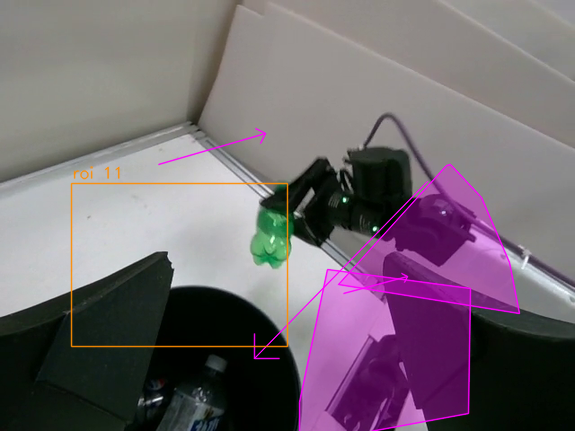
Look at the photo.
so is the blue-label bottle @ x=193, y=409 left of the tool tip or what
Yes
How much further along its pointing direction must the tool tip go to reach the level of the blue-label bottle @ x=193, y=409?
Along the gripper's pointing direction, the blue-label bottle @ x=193, y=409 lies ahead of the fingertips by 14 mm.
